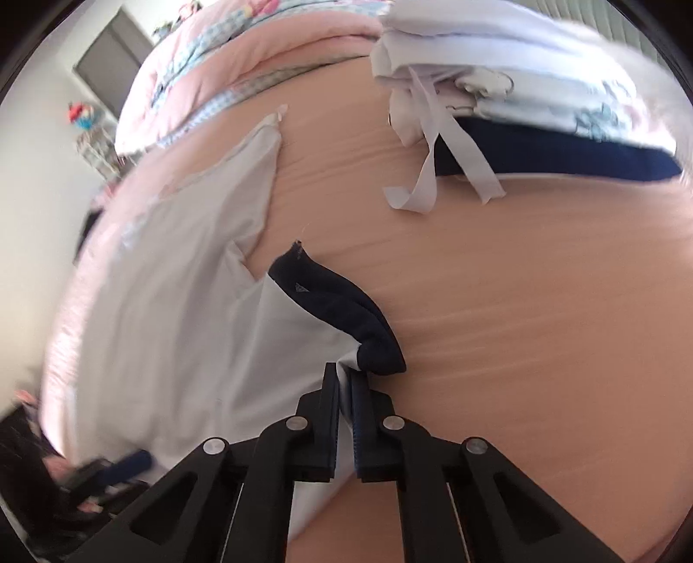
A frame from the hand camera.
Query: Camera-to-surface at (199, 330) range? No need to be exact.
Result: 159 mm
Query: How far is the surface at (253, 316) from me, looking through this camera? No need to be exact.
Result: 142 mm
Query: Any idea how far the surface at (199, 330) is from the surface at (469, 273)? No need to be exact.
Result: 165 mm
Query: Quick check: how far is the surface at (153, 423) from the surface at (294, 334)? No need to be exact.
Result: 132 mm
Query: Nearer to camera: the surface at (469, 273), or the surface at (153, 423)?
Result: The surface at (469, 273)
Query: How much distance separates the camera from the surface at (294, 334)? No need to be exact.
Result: 125 mm
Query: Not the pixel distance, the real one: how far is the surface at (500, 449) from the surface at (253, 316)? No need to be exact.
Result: 136 mm
